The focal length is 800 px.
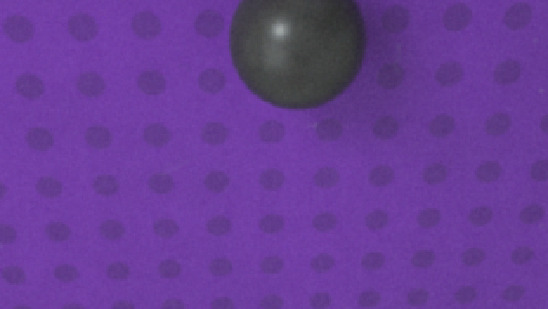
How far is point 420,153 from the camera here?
0.917 feet

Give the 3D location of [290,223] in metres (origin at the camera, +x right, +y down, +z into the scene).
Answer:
(0.006, 0.025, 0.292)

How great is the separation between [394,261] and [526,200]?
53mm

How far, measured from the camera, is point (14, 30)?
9.71 inches

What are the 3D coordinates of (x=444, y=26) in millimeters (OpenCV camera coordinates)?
(54, -40, 255)

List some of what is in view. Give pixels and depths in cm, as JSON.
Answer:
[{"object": "ball", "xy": [297, 39], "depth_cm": 21.3}]

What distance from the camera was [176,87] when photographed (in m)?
0.260

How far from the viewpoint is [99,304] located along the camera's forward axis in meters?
0.306

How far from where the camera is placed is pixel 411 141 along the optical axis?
27.7 centimetres

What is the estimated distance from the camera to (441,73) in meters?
0.264

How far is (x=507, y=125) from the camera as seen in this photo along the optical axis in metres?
0.276

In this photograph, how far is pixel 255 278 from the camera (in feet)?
0.999
